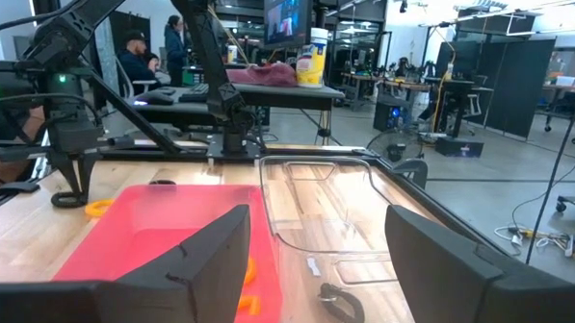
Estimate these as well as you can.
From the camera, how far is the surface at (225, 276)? 0.076 m
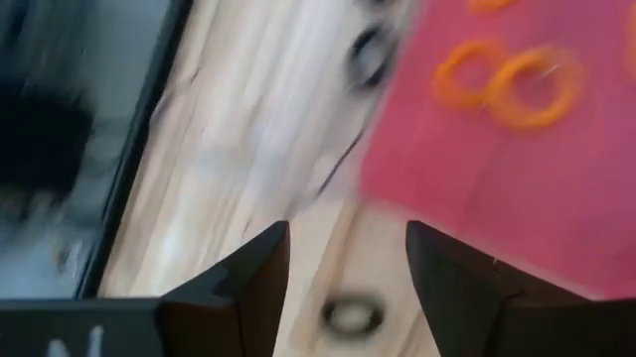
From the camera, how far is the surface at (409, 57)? 0.268 m
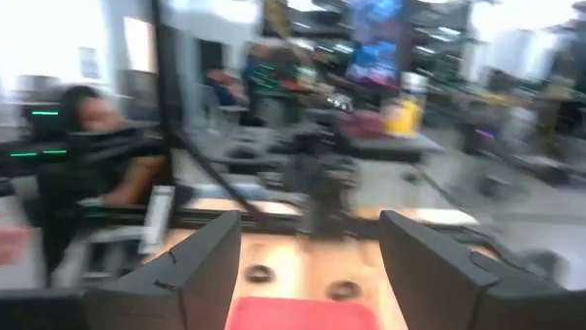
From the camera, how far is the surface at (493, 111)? 4.161 m
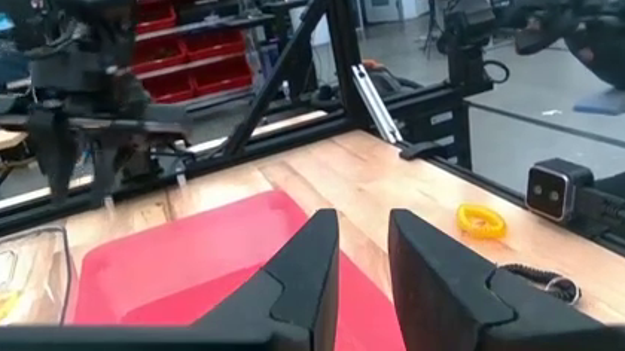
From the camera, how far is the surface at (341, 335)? 0.362 m
